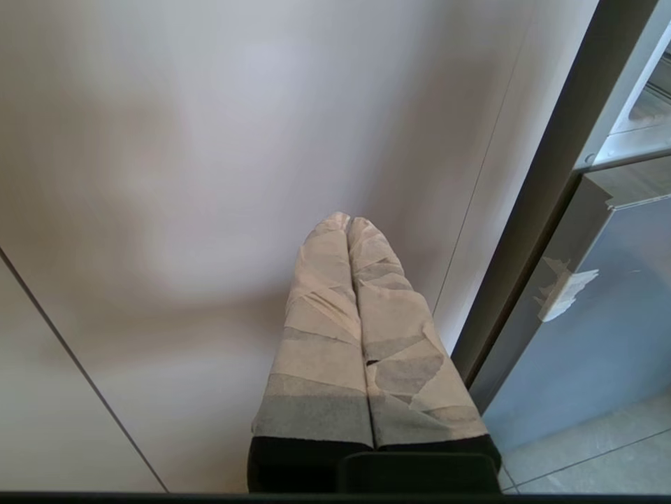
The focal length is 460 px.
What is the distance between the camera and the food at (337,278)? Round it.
I don't see any food in this image.
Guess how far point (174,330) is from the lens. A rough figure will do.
508 mm or so.
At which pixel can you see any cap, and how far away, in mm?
I'd need a view that shows the cap, and this one doesn't.
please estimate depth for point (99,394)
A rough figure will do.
544 mm from the camera.
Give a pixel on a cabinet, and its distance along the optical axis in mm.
(173,176), 371 mm
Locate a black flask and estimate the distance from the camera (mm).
I don't see a black flask.
